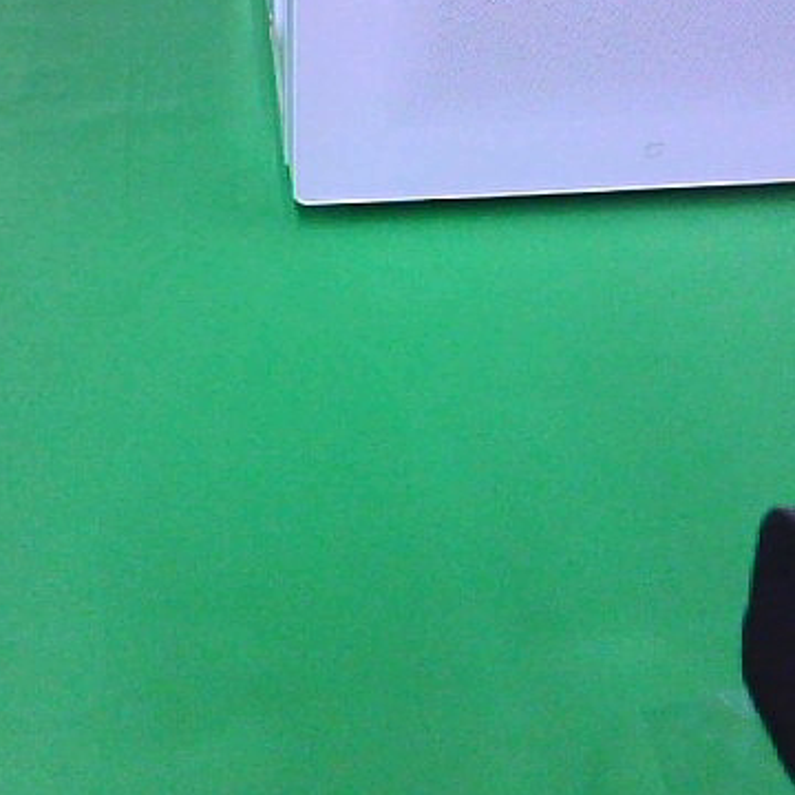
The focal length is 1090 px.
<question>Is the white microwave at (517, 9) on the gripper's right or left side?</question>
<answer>Right, judging by the image.</answer>
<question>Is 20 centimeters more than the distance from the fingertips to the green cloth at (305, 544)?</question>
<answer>No</answer>
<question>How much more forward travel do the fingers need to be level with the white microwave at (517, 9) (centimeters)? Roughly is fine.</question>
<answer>39 centimeters more.</answer>
